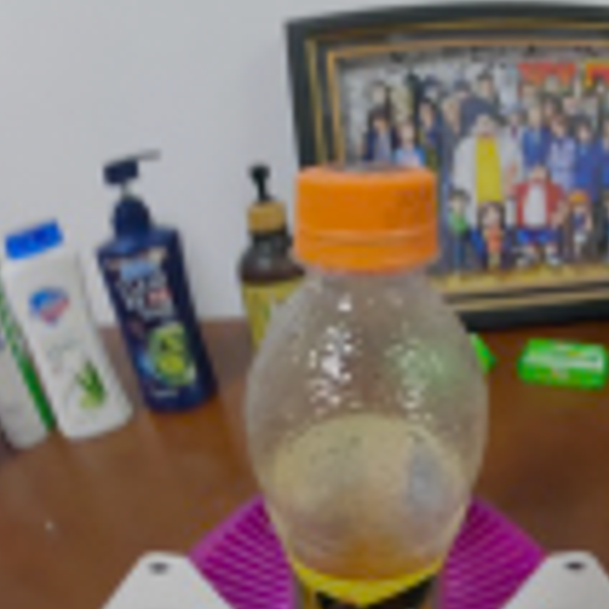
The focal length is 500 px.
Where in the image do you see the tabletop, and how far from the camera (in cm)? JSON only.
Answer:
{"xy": [71, 560], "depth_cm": 31.8}

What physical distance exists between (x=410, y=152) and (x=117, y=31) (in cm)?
41.6

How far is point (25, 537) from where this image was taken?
343mm

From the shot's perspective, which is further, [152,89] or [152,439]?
[152,89]

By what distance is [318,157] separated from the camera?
0.505 m

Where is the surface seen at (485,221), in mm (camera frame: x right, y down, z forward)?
(190, -88, 502)

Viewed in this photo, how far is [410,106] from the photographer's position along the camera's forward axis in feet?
1.607

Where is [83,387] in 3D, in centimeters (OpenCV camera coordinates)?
(-21.6, 8.0, 44.8)

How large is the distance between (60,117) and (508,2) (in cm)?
58.9

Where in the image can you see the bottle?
[364, 456]

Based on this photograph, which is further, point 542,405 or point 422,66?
point 422,66

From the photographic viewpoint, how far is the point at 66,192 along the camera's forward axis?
651 millimetres

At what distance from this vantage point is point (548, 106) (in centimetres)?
45.9

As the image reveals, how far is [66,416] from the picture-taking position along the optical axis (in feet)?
1.490

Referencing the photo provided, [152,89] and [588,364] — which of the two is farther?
[152,89]

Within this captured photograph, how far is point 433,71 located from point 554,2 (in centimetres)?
15.7

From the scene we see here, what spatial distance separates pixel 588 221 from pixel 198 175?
470 mm

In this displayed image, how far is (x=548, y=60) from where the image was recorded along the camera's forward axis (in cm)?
44.7

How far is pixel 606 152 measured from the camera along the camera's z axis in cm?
45.5
